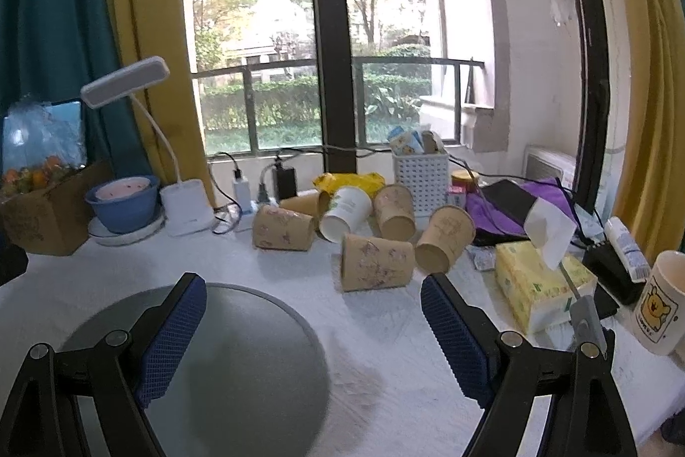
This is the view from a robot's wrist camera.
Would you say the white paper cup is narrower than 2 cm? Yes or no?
No.
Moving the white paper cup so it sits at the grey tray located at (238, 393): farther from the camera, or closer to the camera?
Closer.
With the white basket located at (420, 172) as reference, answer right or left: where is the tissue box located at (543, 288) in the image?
Right.
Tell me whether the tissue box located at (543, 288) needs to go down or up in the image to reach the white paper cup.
Up.
